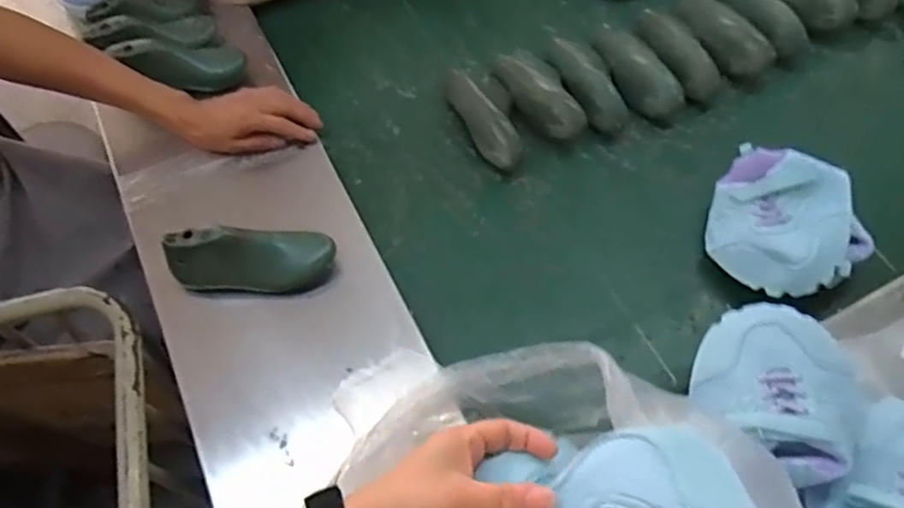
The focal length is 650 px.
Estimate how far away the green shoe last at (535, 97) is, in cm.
85.2
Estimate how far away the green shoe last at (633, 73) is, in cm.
88.0
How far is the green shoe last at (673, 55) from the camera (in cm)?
89.3
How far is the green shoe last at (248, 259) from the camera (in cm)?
68.7
